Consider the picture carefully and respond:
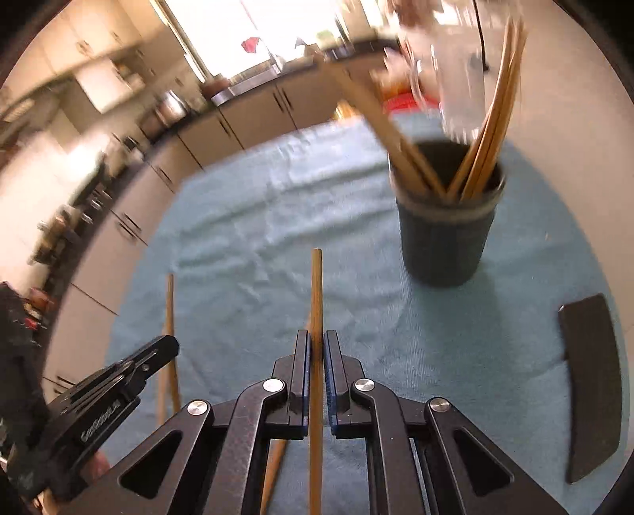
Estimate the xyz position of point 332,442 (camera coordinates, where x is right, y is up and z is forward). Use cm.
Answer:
(1.5, -12.3, 14.6)

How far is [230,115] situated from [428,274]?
147.4 centimetres

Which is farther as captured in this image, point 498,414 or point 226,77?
point 226,77

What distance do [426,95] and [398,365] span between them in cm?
114.7

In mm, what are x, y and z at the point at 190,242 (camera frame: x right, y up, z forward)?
(-196, 51, 355)

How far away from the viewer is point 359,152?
0.335 meters

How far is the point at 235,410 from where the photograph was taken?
63 millimetres

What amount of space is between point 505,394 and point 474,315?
7.0cm

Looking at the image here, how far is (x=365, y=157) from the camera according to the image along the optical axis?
321 millimetres

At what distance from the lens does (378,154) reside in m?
0.317

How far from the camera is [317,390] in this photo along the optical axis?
0.374 feet

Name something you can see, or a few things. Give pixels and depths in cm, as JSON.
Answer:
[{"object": "dark round holder", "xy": [448, 234], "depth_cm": 12.9}]

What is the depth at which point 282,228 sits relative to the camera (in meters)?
0.291

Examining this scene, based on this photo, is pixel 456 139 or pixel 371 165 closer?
pixel 456 139

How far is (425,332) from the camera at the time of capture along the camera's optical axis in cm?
17.0

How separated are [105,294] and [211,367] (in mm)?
931

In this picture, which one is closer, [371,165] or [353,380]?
[353,380]

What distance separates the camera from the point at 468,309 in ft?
0.543
